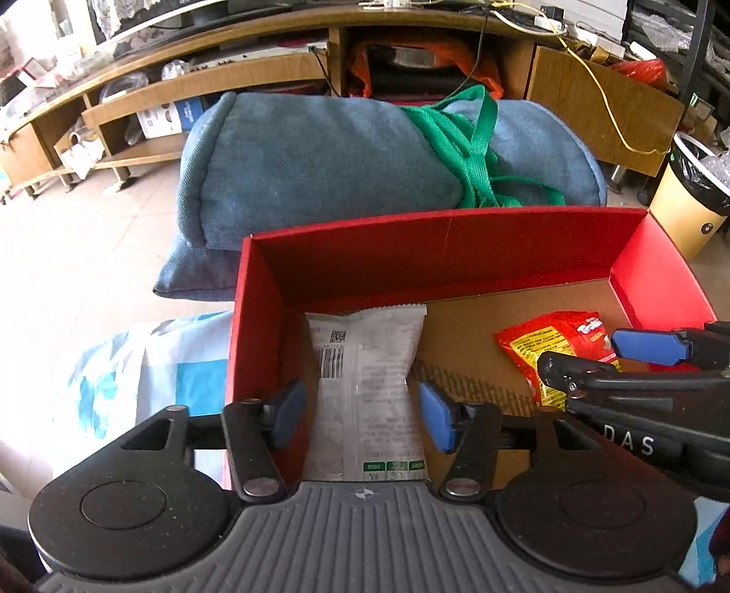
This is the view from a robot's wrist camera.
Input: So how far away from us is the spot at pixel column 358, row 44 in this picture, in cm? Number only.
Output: 56.2
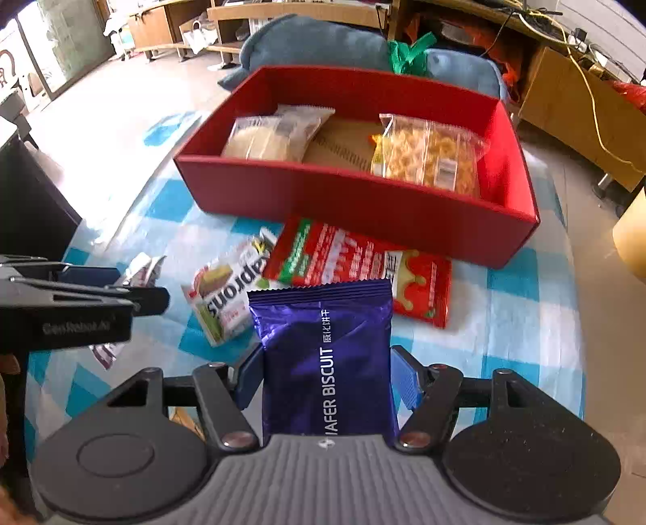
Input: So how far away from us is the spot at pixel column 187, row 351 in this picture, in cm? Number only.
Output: 20.9
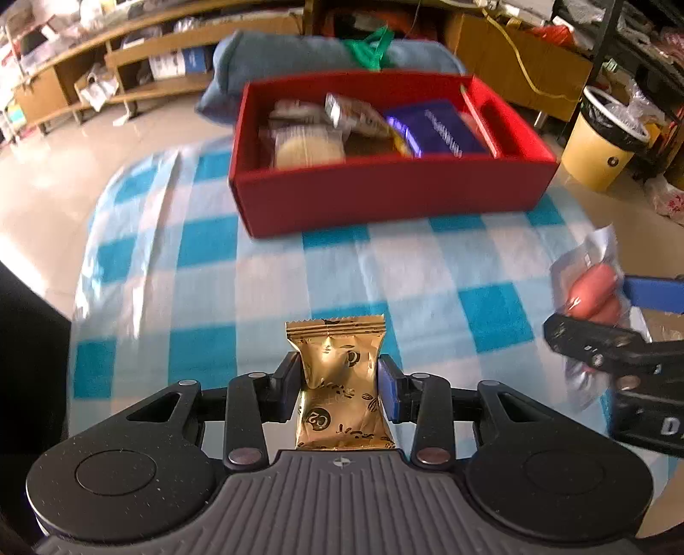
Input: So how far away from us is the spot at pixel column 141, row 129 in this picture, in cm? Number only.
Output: 85.0
